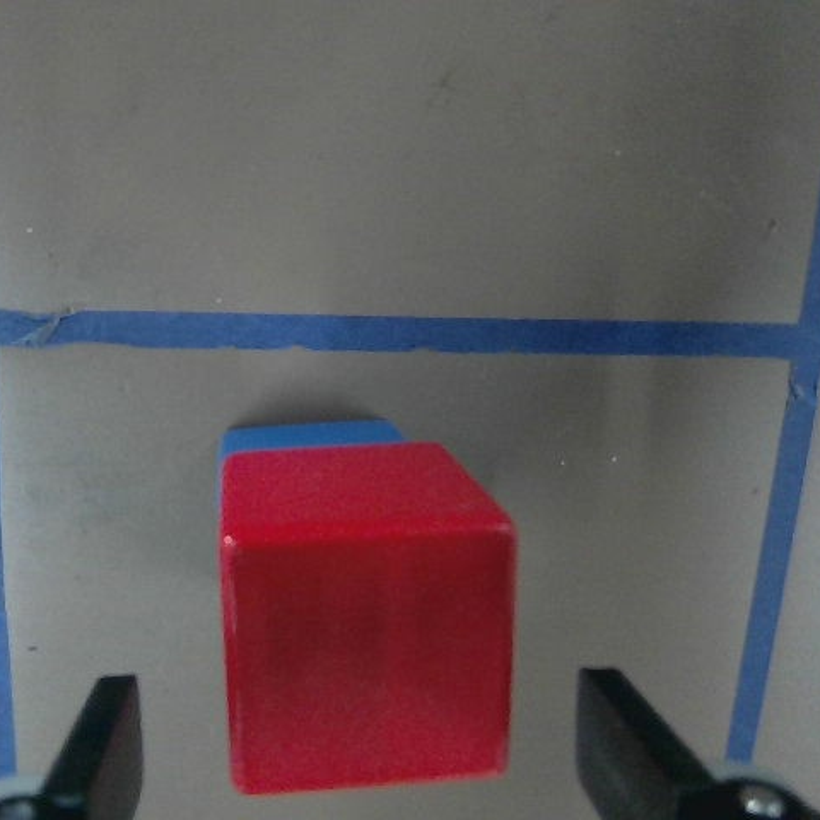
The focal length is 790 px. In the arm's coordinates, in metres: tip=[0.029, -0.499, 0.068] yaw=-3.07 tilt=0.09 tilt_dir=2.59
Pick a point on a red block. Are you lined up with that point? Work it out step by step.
Red block: at (363, 615)
Where the gripper would land: (354, 696)
Offset right in the image ≈ 0.000 m
Offset up in the image ≈ 0.026 m
Image right, in the arm's axes = (cos(yaw), sin(yaw)) = (cos(-3.07), sin(-3.07)) = (-0.997, -0.072)
Image up, in the arm's axes = (-sin(yaw), cos(yaw)) = (0.072, -0.997)
Move = offset right × image right + offset up × image up = 0.000 × (-0.997, -0.072) + 0.026 × (0.072, -0.997) = (0.002, -0.026) m
Goal = tip + move = (0.029, -0.499) + (0.002, -0.026) = (0.031, -0.525) m
Length of the move = √(0.002² + (-0.026)²) = 0.026 m
Lined up (within 0.02 m)? 0.026 ≥ 0.02, so no
